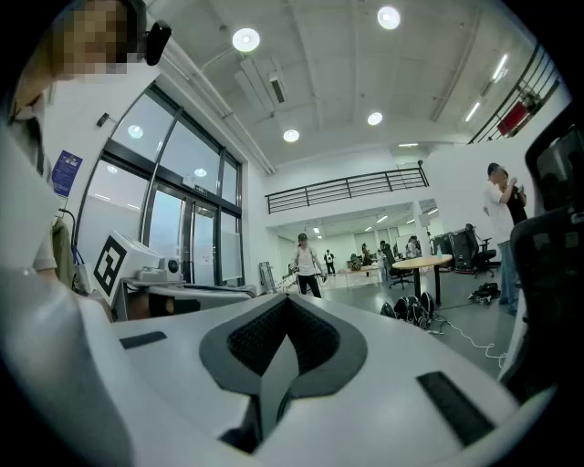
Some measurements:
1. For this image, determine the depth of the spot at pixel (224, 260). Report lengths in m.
3.225 m
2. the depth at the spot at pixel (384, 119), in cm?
352.4 cm
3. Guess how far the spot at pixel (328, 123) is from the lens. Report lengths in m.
4.233 m
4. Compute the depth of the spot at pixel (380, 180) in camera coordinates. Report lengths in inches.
166.9 in
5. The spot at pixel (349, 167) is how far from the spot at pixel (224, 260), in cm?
514.6 cm
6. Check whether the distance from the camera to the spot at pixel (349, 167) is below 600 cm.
Yes
